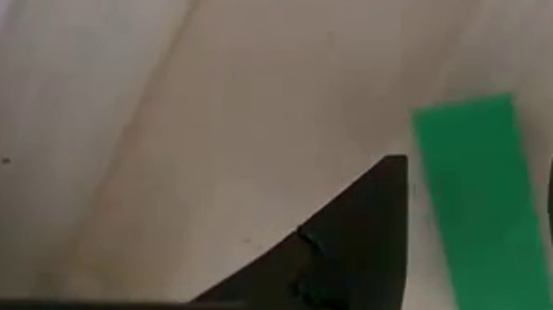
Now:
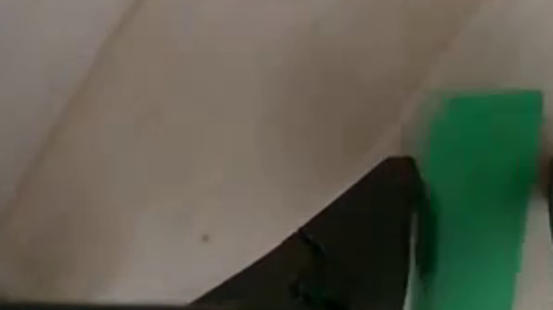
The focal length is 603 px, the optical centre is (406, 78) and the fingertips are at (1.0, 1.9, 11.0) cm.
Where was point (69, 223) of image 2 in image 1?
[136, 234]
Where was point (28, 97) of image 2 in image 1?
[94, 128]
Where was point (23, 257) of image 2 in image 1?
[96, 265]
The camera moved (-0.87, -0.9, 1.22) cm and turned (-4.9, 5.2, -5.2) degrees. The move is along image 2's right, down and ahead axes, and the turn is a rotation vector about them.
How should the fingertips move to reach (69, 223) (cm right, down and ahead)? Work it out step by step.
In image 1: (136, 234)
Lens distortion: small
Corrected for the turn = (136, 234) rotated by (4.9, -5.2, 5.2) degrees = (61, 158)
Disparity in y = 158 - 223 = -65 px
Pixels from centre = 158 - 78 = 80 px
Depth = (focal length * move down - pixels from centre * move ahead) / disparity = (603 * (-0.9) - 80 * 1.22) / (-65) = (-542.7 - 97.6) / (-65) = -640.3 / (-65) = 9.9 cm
Right of the camera = (x - centre x) * depth / focal length = (69 - 406) * 9.9 / 603 = -5.5 cm
Down from the camera = (y - centre y) * depth / focal length = (223 - 78) * 9.9 / 603 = 2.4 cm
From the fingertips = (right, down, depth) - fingertips = (-5.5, 2.4, 9.9) - (1.0, 1.9, 11.0) = (-6.5, 0.5, -1.1) cm
Between the fingers? no
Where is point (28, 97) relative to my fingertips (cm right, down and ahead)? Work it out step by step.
In image 1: (94, 128)
Lens distortion: small
Corrected for the turn = (94, 128) rotated by (4.9, -5.2, 5.2) degrees = (20, 45)
Disparity in y = 45 - 97 = -52 px
Pixels from centre = 45 - 78 = -33 px
Depth = (focal length * move down - pixels from centre * move ahead) / disparity = (603 * (-0.9) - (-33) * 1.22) / (-52) = (-542.7 - (-40.26)) / (-52) = -502.44 / (-52) = 9.7 cm
Right of the camera = (x - centre x) * depth / focal length = (28 - 406) * 9.7 / 603 = -6.1 cm
Down from the camera = (y - centre y) * depth / focal length = (97 - 78) * 9.7 / 603 = 0.3 cm
From the fingertips = (right, down, depth) - fingertips = (-6.1, 0.3, 9.7) - (1.0, 1.9, 11.0) = (-7.1, -1.6, -1.3) cm
Between the fingers? no
